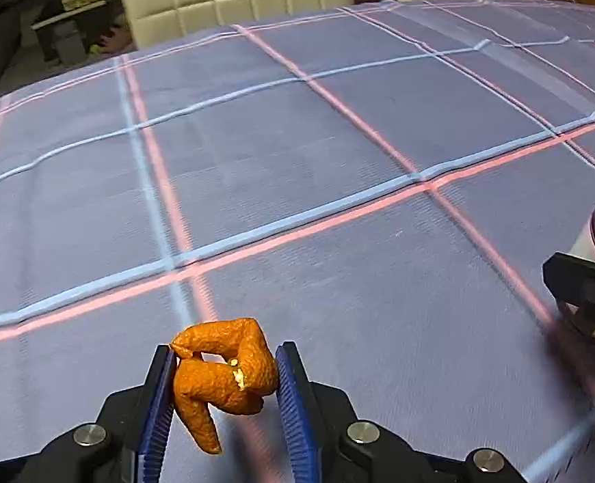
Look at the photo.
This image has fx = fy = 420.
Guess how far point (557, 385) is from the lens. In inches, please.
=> 6.2 in
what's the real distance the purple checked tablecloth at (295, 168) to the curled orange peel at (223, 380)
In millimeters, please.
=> 187 mm
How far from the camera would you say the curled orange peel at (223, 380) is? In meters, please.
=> 0.102 m
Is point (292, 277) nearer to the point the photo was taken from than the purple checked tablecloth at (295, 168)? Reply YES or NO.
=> YES
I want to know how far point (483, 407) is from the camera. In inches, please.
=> 6.1 in
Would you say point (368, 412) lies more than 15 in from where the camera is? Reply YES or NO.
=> NO
